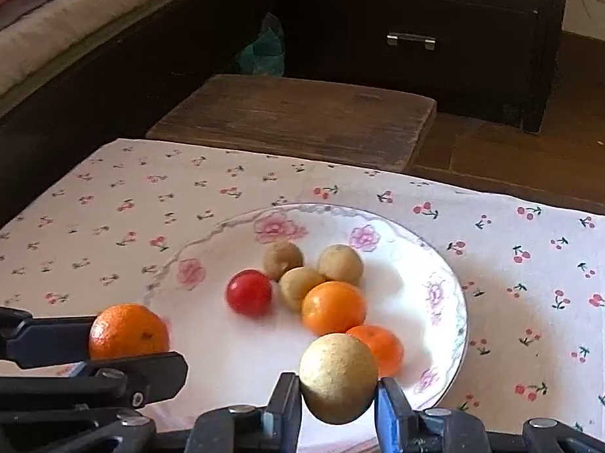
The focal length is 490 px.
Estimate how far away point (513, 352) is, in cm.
27.2
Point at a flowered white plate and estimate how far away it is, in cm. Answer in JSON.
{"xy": [237, 356], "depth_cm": 27.5}
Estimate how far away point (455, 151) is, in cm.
86.8
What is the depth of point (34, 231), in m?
0.364
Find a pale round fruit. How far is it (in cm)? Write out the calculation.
Position in the image: (338, 367)
Opposite edges: (331, 333), (346, 423)
Size in pixels = sqrt((346 - 331)^2 + (423 - 333)^2) = 91 px
True size ≈ 2.7 cm
Distance = focal length * true size / size in pixels = 490 * 2.7 / 91 = 14.5 cm
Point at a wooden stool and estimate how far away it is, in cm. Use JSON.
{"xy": [335, 123], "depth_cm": 46.3}
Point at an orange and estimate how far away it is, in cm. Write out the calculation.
Position in the image: (335, 305)
Opposite edges: (301, 311), (365, 303)
Size in pixels = sqrt((365 - 301)^2 + (311 - 303)^2) = 64 px
True size ≈ 3.6 cm
Distance = focal length * true size / size in pixels = 490 * 3.6 / 64 = 27.6 cm
